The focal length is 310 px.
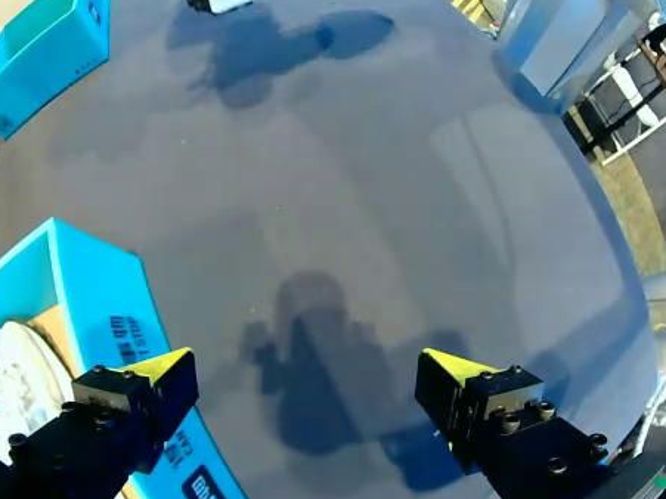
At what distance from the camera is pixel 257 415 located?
27.6 cm

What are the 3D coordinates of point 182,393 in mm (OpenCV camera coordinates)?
(-51, 51, 91)

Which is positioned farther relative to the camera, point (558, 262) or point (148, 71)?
point (148, 71)

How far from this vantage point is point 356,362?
294 millimetres

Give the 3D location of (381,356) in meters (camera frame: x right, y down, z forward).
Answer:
(0.049, 0.106, 0.296)

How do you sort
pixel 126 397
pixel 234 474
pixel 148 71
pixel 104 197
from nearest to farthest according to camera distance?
pixel 126 397, pixel 234 474, pixel 104 197, pixel 148 71

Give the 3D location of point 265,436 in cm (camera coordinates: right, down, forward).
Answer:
(-6.5, 19.1, 27.1)

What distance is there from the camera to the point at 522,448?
4.9 cm

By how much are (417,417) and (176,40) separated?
0.64 meters

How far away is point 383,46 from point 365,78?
0.08m

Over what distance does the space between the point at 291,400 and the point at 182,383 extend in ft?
0.71

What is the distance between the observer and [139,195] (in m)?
0.32

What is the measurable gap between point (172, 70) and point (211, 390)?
446mm

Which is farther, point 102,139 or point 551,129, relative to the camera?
point 551,129

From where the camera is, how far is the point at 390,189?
0.34 metres

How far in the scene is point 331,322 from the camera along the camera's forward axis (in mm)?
302

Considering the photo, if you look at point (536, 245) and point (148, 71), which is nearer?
point (536, 245)

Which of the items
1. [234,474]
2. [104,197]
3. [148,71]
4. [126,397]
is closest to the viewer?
[126,397]

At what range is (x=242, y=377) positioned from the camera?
0.933 ft

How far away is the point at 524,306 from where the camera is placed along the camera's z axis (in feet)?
1.03

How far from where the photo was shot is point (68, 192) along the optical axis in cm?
32.0

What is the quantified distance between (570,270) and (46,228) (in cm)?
56.4

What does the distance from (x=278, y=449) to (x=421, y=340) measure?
0.18 meters
